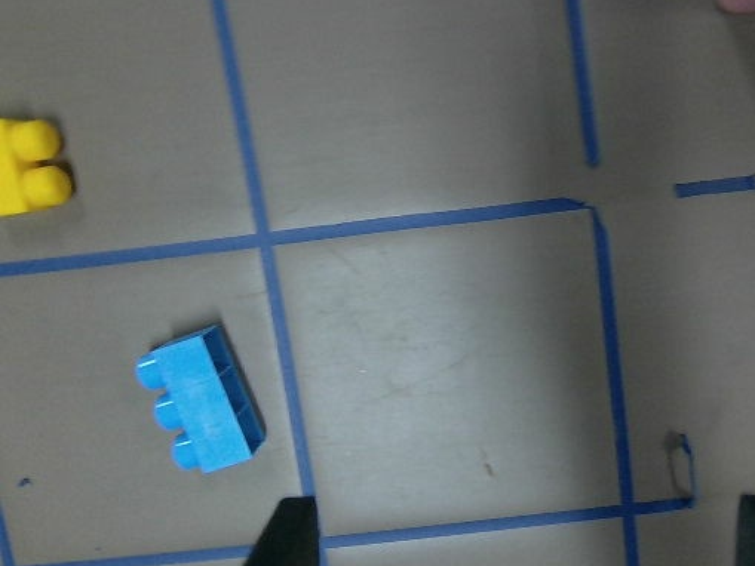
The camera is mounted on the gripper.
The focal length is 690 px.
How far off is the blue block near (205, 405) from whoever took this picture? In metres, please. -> About 0.480 metres.
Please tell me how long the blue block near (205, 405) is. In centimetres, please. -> It measures roughly 9.6 centimetres.
